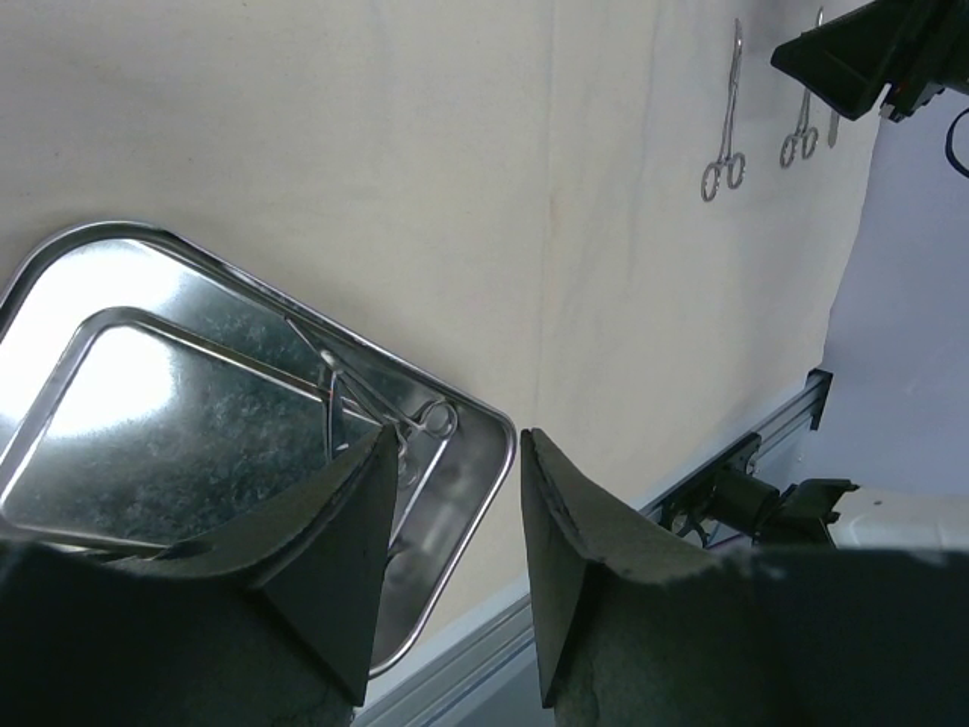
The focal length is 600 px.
Along the line the hand is pointing, how far ahead of the fingertips does the tray near (153, 411) lie? Roughly is fine. Write numbers in words. two inches
Left of the end effector or right of it, where's the tray near (153, 411)? left
